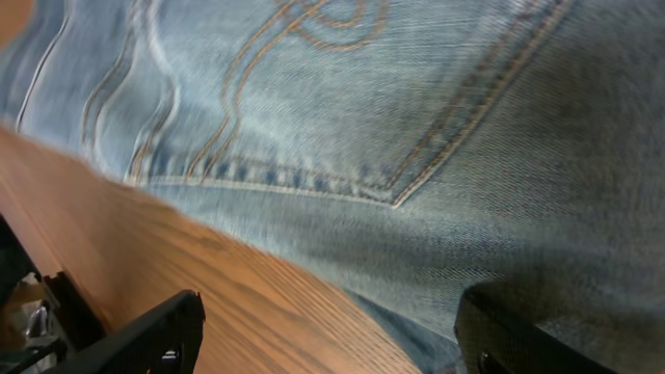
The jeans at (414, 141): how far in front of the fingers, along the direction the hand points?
5.8 centimeters
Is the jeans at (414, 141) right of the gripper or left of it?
right
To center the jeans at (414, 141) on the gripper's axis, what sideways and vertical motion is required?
right by 3.3 centimeters, up by 3.1 centimeters
